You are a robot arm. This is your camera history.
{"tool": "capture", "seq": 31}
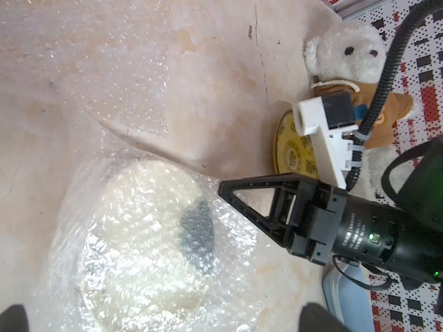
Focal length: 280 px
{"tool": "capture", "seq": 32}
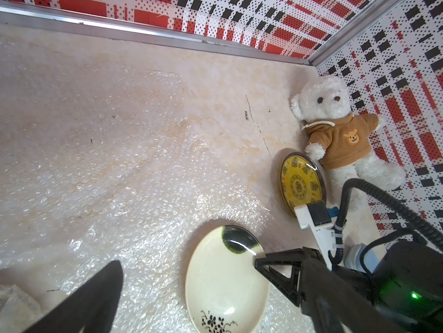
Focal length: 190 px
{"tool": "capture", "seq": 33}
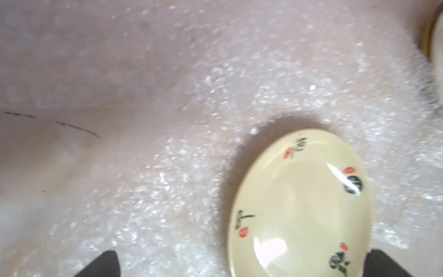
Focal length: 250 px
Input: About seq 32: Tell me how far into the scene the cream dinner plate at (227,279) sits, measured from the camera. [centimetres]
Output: 30.1 cm
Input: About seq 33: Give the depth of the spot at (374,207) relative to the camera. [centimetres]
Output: 26.2 cm
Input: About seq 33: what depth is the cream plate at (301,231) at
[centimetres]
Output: 22.4 cm
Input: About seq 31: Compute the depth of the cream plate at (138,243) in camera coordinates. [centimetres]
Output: 25.4 cm
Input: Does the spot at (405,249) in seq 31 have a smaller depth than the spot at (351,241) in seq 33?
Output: No
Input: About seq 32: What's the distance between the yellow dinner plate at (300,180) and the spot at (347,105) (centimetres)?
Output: 19.4 cm
